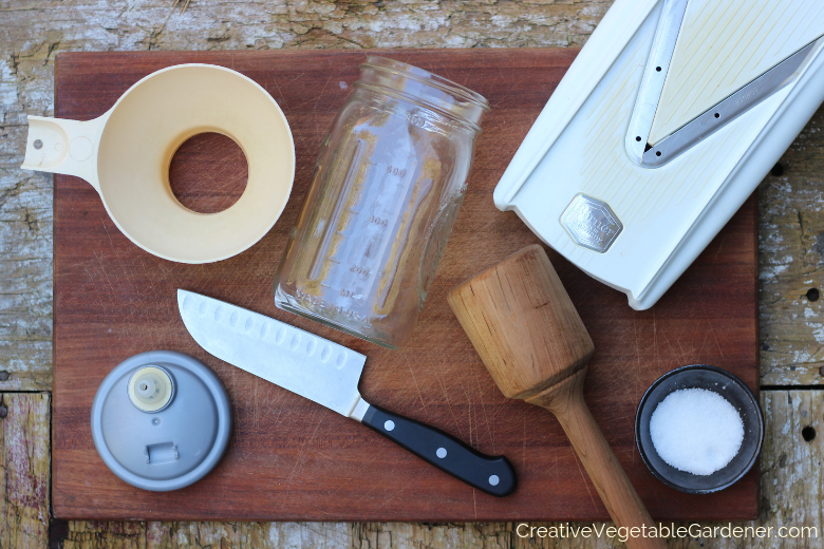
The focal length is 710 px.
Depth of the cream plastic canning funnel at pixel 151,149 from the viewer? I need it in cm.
It's about 45.6 centimeters away.
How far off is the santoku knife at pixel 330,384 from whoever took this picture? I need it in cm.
Roughly 45.9 centimeters.
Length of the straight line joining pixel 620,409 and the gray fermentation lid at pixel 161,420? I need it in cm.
Around 29.7 centimeters.
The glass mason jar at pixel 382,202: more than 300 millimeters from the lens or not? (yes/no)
Yes.
